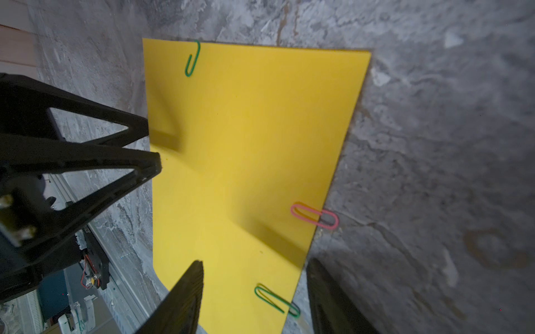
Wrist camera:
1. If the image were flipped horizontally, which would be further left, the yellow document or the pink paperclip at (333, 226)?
the pink paperclip
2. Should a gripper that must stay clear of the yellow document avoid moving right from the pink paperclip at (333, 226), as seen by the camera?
no
